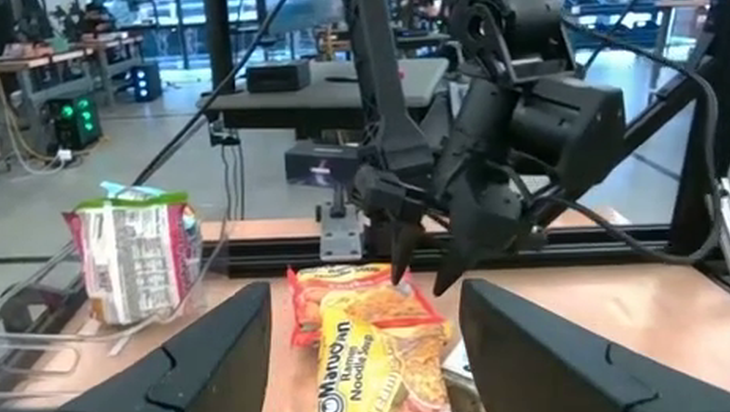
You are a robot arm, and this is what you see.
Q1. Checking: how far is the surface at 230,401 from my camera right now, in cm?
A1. about 7.4 centimeters

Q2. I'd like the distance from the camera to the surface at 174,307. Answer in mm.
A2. about 503 millimeters

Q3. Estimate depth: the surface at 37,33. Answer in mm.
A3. about 4206 millimeters

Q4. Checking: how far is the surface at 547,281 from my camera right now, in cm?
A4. about 60.8 centimeters

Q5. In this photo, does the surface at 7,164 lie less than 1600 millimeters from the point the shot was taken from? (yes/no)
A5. no

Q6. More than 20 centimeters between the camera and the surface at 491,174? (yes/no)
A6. yes

